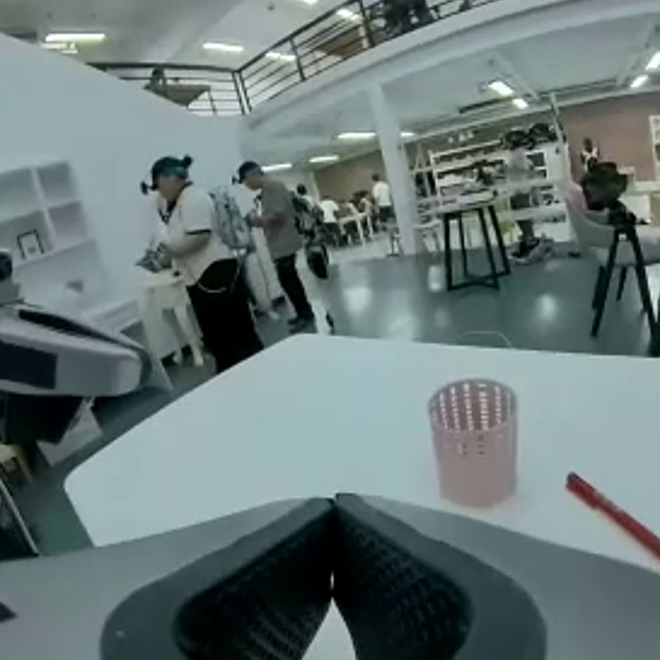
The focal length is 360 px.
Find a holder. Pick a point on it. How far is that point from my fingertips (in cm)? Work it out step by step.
Where the fingertips would meet: pixel (314, 484), depth ≈ 10.7 cm
Holder: pixel (475, 438), depth ≈ 30.5 cm
Forward = object depth − fingertip depth = 30.5 − 10.7 = 19.8 cm
Right of the fingertips ≈ 13.0 cm
Down from the fingertips ≈ 5.9 cm
Distance = √(forward² + right² + down²) = √(19.8² + 13.0² + 5.9²) = 24.4 cm
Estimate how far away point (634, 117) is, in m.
3.781
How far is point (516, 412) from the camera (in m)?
0.310
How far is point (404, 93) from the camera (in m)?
4.628
